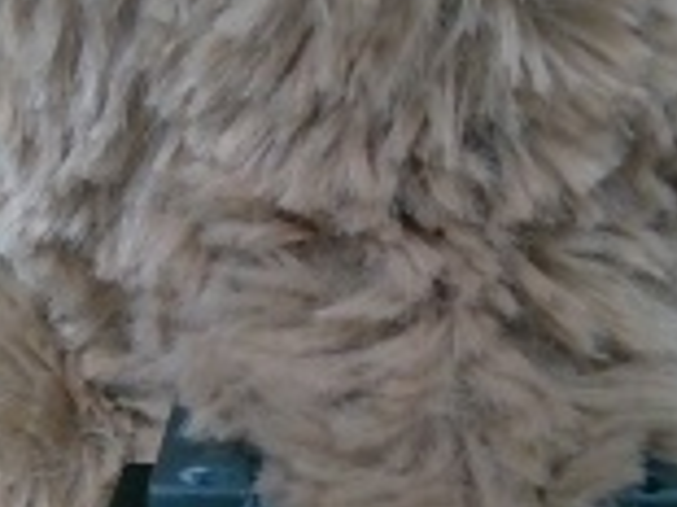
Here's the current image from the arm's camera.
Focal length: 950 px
What's the depth to the surface at column 404, row 295? Use a full sentence.

The distance from the camera to the surface at column 404, row 295 is 8.2 cm.

Estimate the camera's range to the surface at column 504, row 242. Use a full sentence.

Seen from the camera, the surface at column 504, row 242 lies at a depth of 8.4 cm.

i need the depth for the surface at column 539, row 491
Use a full sentence.

Looking through the camera, the surface at column 539, row 491 is about 7.7 cm away.

Along the viewing direction, how far away is the surface at column 430, row 334? Use a full sentence.

Judging by eye, the surface at column 430, row 334 is 8.2 cm from the camera.

